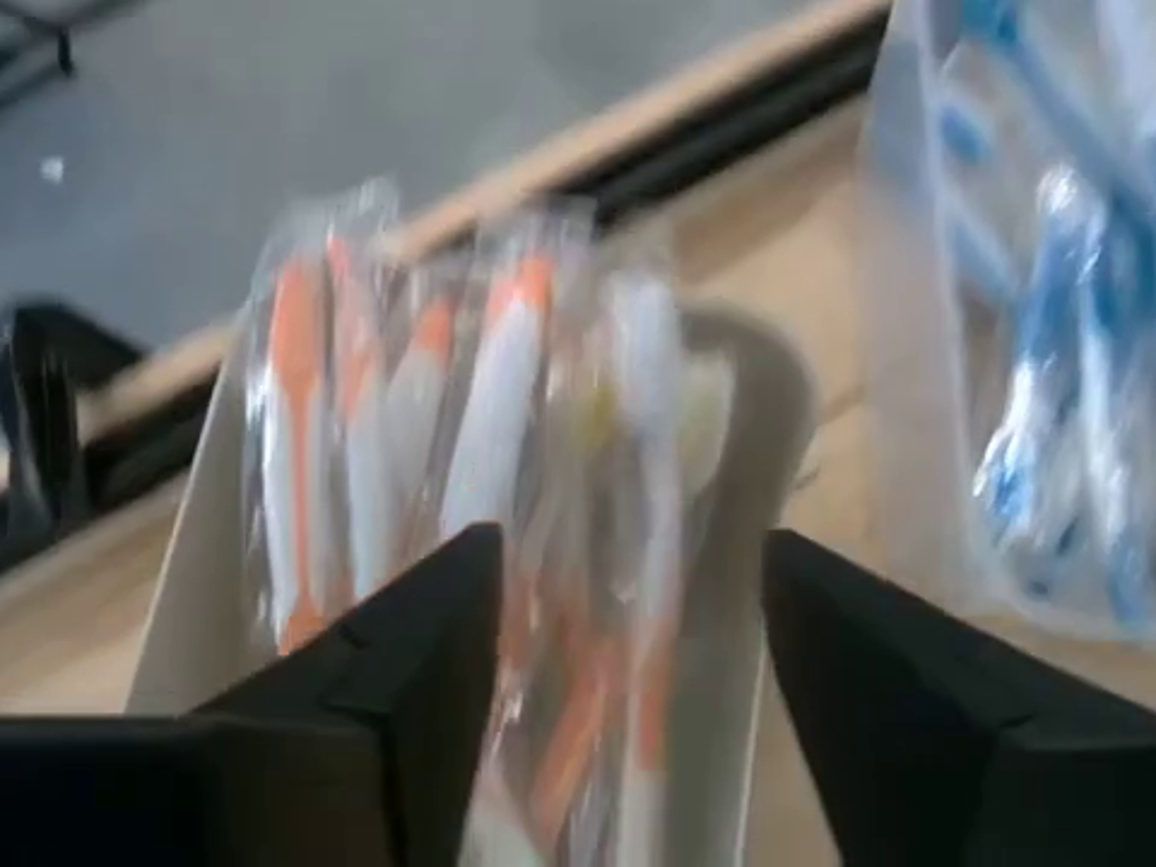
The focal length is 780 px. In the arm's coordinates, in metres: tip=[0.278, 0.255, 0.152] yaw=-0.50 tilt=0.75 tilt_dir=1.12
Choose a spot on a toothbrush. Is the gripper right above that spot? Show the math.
Toothbrush: pixel (299, 531)
Going straight down, the gripper lands at: (621, 656)
Error right in the picture ≈ -0.067 m
Error up in the picture ≈ 0.020 m
Picture right, in the arm's axes = (cos(yaw), sin(yaw)) = (cos(-0.50), sin(-0.50)) = (0.878, -0.479)
Picture up, in the arm's axes = (-sin(yaw), cos(yaw)) = (0.479, 0.878)
Move = error right · picture right + error up · picture up = -0.067 · (0.878, -0.479) + 0.020 · (0.479, 0.878) = (-0.049, 0.050) m
Goal = tip + move = (0.278, 0.255) + (-0.049, 0.050) = (0.229, 0.305) m
Distance to move = √((-0.049)² + 0.050²) = 0.070 m
Lined up (within 0.02 m)? 0.070 ≥ 0.02, so no
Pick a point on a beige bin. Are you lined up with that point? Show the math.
Beige bin: pixel (191, 663)
Going straight down, the gripper lands at: (621, 656)
Error right in the picture ≈ -0.093 m
Error up in the picture ≈ -0.005 m
Picture right, in the arm's axes = (cos(yaw), sin(yaw)) = (cos(-0.50), sin(-0.50)) = (0.878, -0.479)
Picture up, in the arm's axes = (-sin(yaw), cos(yaw)) = (0.479, 0.878)
Move = error right · picture right + error up · picture up = -0.093 · (0.878, -0.479) + (-0.005) · (0.479, 0.878) = (-0.084, 0.040) m
Goal = tip + move = (0.278, 0.255) + (-0.084, 0.040) = (0.194, 0.295) m
Distance to move = √((-0.084)² + 0.040²) = 0.093 m
Lined up (within 0.02 m)? 0.093 ≥ 0.02, so no
